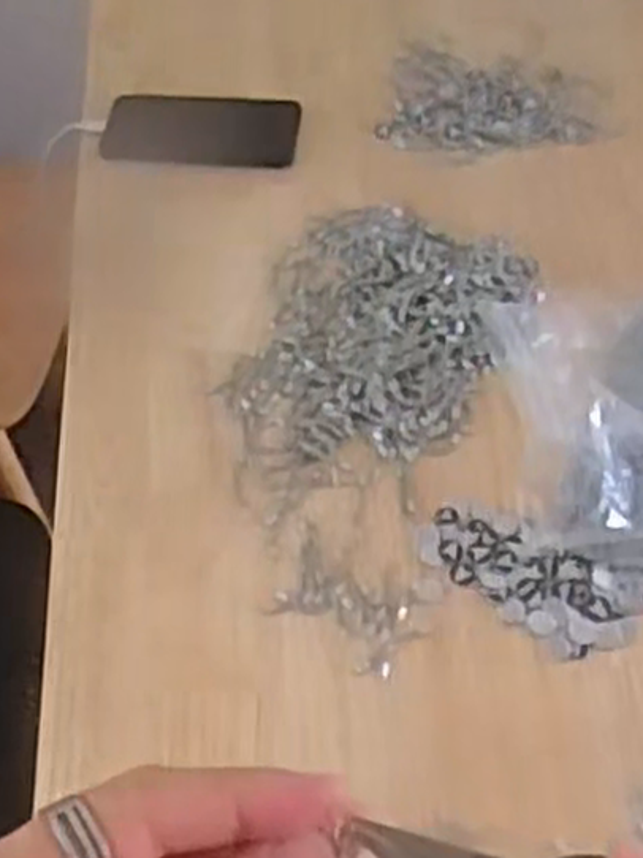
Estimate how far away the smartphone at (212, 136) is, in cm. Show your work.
Edge pixels: (102, 128), (298, 136)
Real size parallel to the image plane ≈ 15.2 cm
Apparent size = √((298 − 102)² + (136 − 128)²) = 196 px
Focal length ≈ 1200 px
Distance from the camera = focal length × real size ÷ apparent size = 1200 × 15.2 ÷ 196 = 93.1 cm
